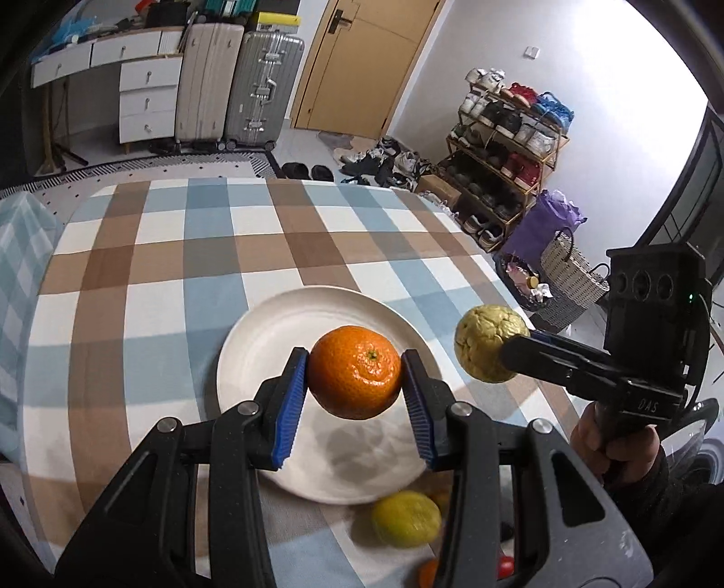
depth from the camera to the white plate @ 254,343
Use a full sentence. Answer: From the viewpoint of this photo, the white plate @ 254,343 is 9.1 inches away.
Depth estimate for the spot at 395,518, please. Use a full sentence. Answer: In this image, the depth of the spot at 395,518 is roughly 5.5 inches.
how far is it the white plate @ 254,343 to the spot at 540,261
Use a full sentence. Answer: The real-world distance between the white plate @ 254,343 and the spot at 540,261 is approximately 48.8 inches.
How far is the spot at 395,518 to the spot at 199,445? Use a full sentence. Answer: The 3D distance between the spot at 395,518 and the spot at 199,445 comes to 6.2 inches.
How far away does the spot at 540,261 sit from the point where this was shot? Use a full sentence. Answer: From the look of it, the spot at 540,261 is 41.0 inches from the camera.
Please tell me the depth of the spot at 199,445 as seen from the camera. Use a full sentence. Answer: From the look of it, the spot at 199,445 is 2.5 inches from the camera.
